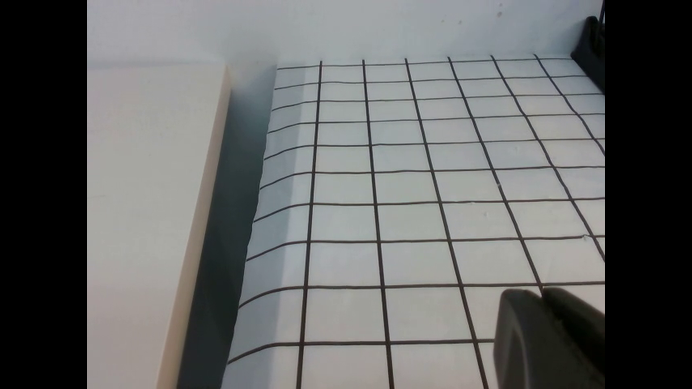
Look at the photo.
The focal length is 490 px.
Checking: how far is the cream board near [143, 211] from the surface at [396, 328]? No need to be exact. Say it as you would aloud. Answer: Twenty-two centimetres.
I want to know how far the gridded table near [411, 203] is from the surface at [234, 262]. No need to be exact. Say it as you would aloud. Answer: Thirty-six centimetres.
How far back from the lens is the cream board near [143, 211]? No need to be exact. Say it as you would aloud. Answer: Thirty-nine centimetres.
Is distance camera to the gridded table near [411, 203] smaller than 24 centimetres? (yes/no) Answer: No.
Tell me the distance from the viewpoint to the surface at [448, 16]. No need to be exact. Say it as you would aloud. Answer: Fifty-eight centimetres.
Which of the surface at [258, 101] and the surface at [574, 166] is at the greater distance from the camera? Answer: The surface at [258, 101].
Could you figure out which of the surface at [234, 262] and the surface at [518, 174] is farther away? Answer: The surface at [234, 262].
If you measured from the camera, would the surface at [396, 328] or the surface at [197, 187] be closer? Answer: The surface at [396, 328].
